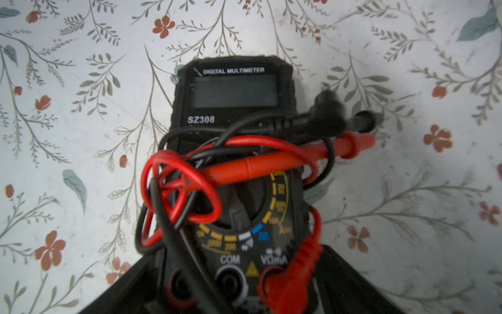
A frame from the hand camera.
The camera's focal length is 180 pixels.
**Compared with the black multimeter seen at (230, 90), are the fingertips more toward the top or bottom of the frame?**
Bottom.

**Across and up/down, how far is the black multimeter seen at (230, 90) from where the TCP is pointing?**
Left 0.3 in and up 2.9 in.

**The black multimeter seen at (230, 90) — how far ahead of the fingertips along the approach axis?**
About 1.6 in.

